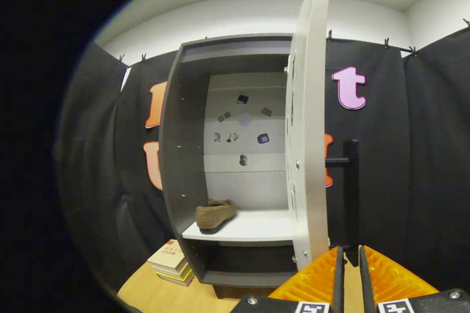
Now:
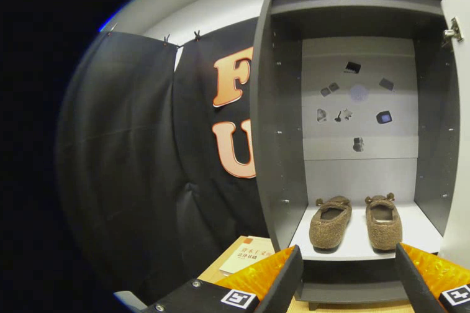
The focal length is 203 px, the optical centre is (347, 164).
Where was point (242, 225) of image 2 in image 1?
[168, 235]
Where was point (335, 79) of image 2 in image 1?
[229, 109]
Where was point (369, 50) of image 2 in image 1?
[258, 84]
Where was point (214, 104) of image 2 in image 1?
[146, 125]
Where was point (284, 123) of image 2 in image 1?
[186, 145]
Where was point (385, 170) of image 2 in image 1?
[262, 180]
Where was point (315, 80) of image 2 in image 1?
[215, 109]
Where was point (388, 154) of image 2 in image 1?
[265, 168]
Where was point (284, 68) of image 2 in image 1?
[188, 101]
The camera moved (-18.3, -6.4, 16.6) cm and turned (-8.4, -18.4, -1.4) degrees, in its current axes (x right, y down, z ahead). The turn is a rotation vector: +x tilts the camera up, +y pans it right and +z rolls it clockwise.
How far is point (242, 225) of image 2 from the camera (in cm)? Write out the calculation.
Same point in image 1: (168, 235)
Lens distortion: too large to triangulate
Depth ≈ 92.0 cm
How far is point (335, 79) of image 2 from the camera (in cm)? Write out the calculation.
Same point in image 1: (229, 109)
Lens distortion: too large to triangulate
Depth ≈ 55.0 cm
